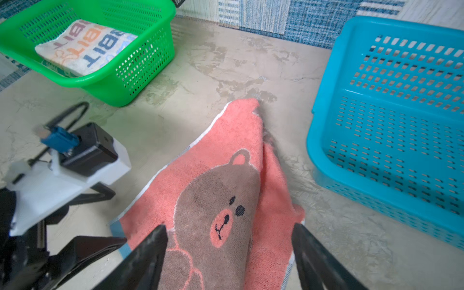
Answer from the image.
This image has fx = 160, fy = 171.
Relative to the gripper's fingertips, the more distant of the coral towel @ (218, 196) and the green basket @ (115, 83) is the green basket.
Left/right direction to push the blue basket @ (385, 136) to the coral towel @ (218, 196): left.
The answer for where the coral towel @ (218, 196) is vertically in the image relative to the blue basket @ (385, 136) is down.
